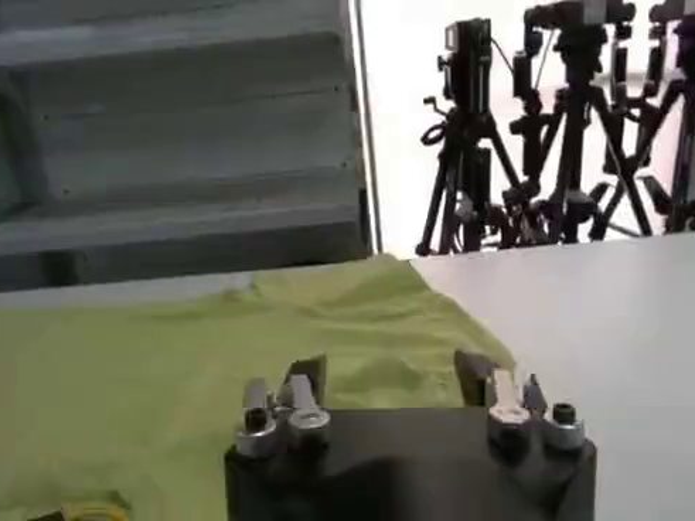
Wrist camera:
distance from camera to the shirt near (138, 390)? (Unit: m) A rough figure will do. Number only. 0.33
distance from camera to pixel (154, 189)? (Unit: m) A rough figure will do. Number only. 1.32
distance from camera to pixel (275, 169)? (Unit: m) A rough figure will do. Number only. 1.32
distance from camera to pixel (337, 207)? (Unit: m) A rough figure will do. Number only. 0.97
